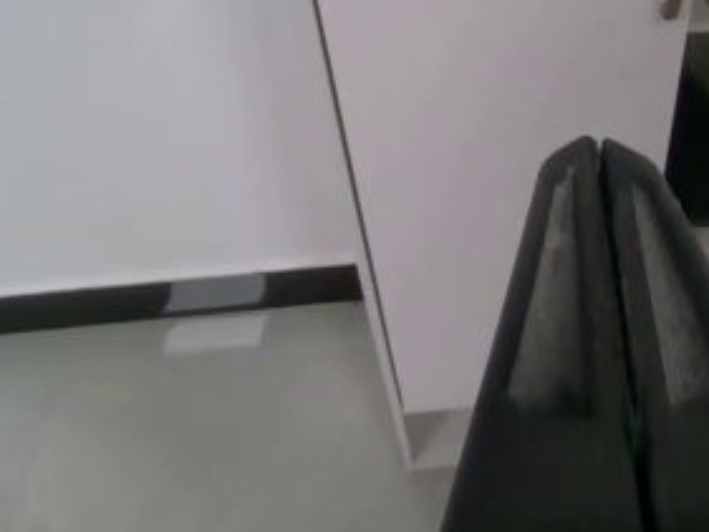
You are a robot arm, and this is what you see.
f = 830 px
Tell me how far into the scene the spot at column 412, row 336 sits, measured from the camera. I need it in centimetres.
76.5 cm
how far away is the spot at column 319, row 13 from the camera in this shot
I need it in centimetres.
50.1 cm
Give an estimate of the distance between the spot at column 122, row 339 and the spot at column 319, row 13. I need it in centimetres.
77.4 cm
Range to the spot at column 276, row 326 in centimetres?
116.0 cm
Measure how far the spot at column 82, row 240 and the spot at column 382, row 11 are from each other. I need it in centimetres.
67.7 cm
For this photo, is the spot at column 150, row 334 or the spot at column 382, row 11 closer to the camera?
the spot at column 382, row 11
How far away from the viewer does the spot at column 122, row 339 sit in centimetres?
118.3 cm
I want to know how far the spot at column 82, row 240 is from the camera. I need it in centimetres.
107.8 cm
